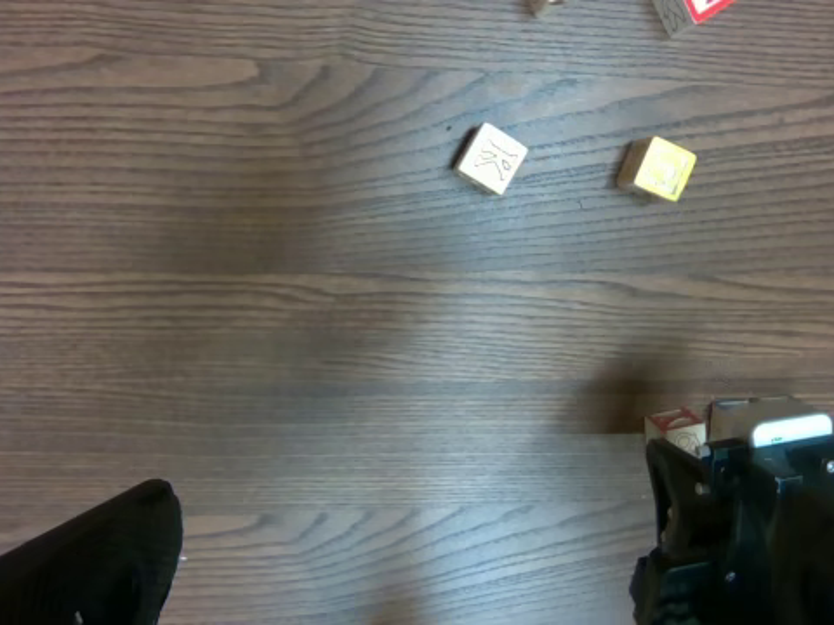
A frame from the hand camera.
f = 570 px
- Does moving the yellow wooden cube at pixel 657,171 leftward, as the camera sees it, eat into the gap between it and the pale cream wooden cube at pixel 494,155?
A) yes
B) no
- A)
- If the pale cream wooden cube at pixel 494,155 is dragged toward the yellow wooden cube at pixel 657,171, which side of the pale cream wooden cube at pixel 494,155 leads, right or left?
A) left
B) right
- B)
